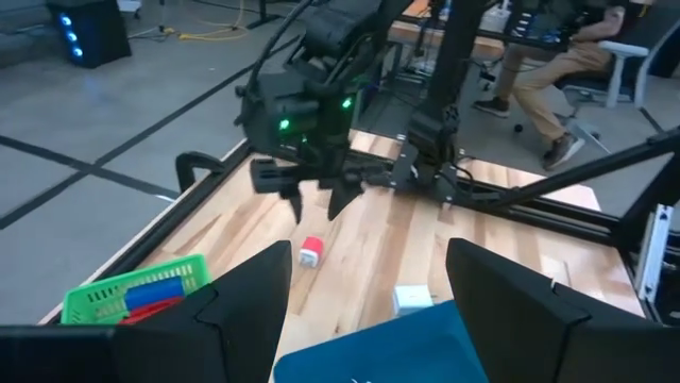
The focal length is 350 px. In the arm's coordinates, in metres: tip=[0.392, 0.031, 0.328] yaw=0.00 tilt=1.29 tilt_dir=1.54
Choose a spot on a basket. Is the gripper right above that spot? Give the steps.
Basket: at (96, 301)
Where the gripper would land: below the picture
Gap right in the picture ≈ -0.284 m
Gap up in the picture ≈ 0.181 m
Picture right, in the arm's axes = (cos(yaw), sin(yaw)) = (cos(0.00), sin(0.00)) = (1.000, 0.000)
Picture up, in the arm's axes = (-sin(yaw), cos(yaw)) = (0.000, 1.000)
Move = gap right × picture right + gap up × picture up = -0.284 × (1.000, 0.000) + 0.181 × (0.000, 1.000) = (-0.284, 0.181) m
Target = tip + move = (0.392, 0.031) + (-0.284, 0.181) = (0.108, 0.212) m
Distance to move = √((-0.284)² + 0.181²) = 0.337 m
Lined up (within 0.02 m)? 0.337 ≥ 0.02, so no
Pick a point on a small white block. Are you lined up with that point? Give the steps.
Small white block: at (411, 298)
Where the gripper would land: below the picture
Gap right in the picture ≈ 0.111 m
Gap up in the picture ≈ 0.219 m
Picture right, in the arm's axes = (cos(yaw), sin(yaw)) = (cos(0.00), sin(0.00)) = (1.000, 0.000)
Picture up, in the arm's axes = (-sin(yaw), cos(yaw)) = (0.000, 1.000)
Move = gap right × picture right + gap up × picture up = 0.111 × (1.000, 0.000) + 0.219 × (0.000, 1.000) = (0.111, 0.219) m
Target = tip + move = (0.392, 0.031) + (0.111, 0.219) = (0.503, 0.250) m
Distance to move = √(0.111² + 0.219²) = 0.246 m
Lined up (within 0.02 m)? 0.246 ≥ 0.02, so no
